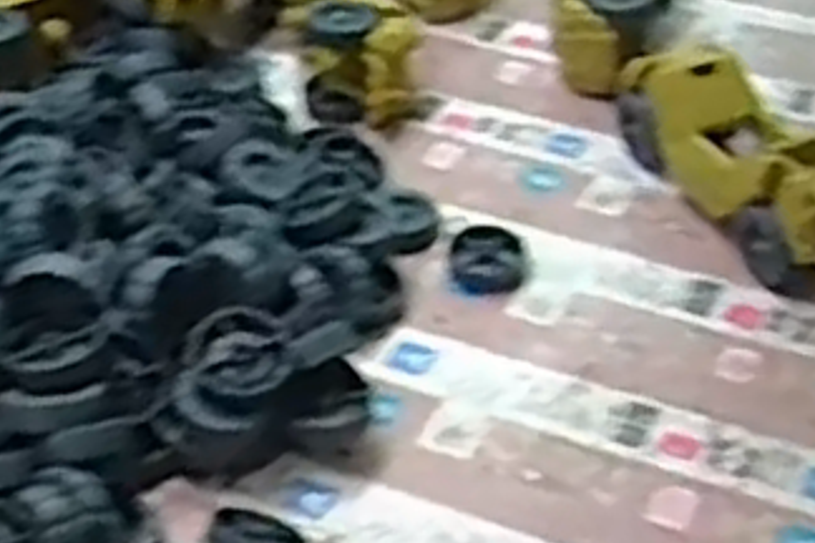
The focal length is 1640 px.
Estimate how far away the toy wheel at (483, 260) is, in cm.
80.2
